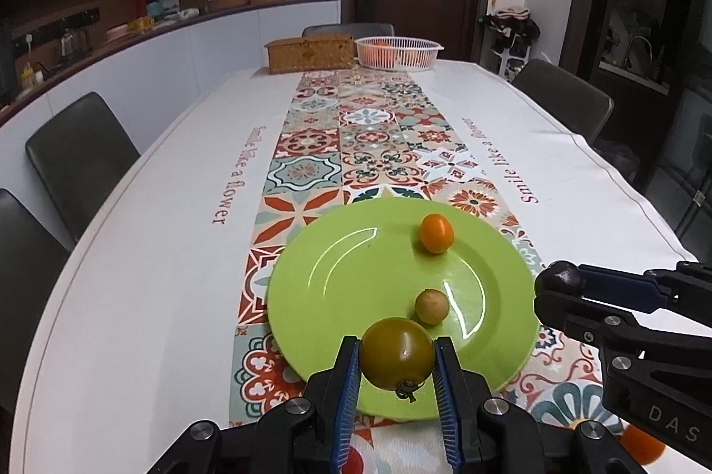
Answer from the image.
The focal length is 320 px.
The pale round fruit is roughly 3 cm across.
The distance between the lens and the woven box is 77 cm.
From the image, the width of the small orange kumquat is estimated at 3 cm.
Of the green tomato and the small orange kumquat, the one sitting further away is the small orange kumquat.
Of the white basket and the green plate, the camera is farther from the white basket.
